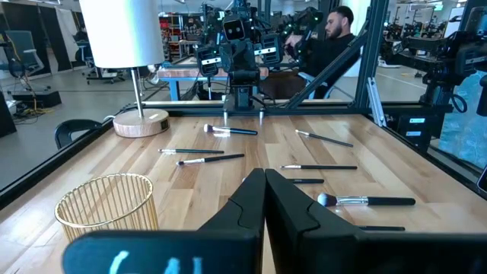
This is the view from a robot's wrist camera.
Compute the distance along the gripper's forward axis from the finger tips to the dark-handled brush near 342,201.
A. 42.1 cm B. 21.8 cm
B. 21.8 cm
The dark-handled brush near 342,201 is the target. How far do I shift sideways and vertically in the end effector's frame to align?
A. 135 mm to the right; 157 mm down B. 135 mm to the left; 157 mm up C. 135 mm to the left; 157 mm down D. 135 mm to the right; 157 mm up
A. 135 mm to the right; 157 mm down
